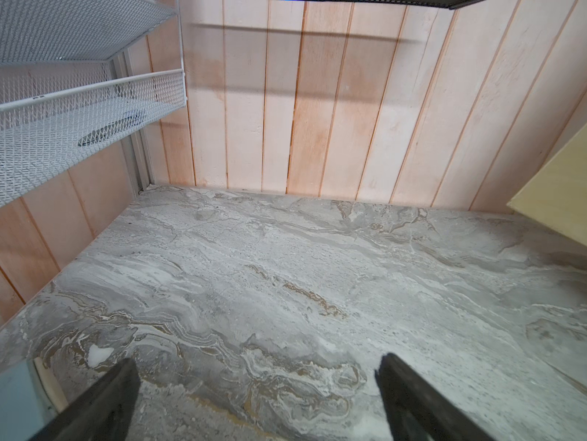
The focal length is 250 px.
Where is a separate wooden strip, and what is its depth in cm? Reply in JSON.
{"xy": [376, 20], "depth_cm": 33.8}
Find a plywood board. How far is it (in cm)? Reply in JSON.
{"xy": [325, 28], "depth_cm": 34.7}
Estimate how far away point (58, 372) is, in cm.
20.0
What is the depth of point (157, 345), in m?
0.220
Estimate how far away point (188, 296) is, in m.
0.265
